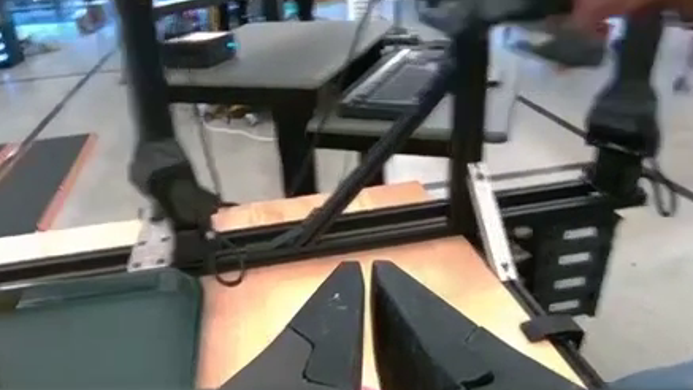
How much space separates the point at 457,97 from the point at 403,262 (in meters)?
0.211

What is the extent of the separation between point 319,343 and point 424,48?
1229 millimetres

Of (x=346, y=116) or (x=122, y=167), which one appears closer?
(x=346, y=116)

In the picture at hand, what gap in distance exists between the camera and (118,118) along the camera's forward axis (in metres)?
3.731

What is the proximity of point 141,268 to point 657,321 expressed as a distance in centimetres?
173.1

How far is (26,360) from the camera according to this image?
20.33 inches

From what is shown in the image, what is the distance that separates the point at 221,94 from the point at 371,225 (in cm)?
41.9

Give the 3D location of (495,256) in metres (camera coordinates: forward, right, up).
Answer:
(0.624, 0.178, -0.073)

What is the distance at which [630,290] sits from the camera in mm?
1879

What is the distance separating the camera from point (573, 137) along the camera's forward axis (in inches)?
122.40

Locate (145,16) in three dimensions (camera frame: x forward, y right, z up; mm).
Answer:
(519, -207, 183)

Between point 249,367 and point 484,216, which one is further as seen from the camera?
point 484,216

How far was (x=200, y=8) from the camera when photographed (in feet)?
3.284

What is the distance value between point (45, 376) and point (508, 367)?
0.564m

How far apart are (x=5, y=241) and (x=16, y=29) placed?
5.573m

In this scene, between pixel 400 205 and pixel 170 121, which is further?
pixel 400 205

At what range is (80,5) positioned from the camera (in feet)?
17.697

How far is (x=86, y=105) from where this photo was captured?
407.0 cm

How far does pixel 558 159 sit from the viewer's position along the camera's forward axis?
9.313 feet

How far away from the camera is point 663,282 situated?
1.908 m

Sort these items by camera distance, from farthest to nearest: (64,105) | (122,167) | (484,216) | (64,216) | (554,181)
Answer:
(64,105)
(122,167)
(64,216)
(554,181)
(484,216)

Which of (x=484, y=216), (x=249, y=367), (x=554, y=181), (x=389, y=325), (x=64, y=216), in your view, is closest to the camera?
(x=249, y=367)

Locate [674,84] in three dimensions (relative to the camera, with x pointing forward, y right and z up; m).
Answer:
(3.996, 2.480, 0.833)
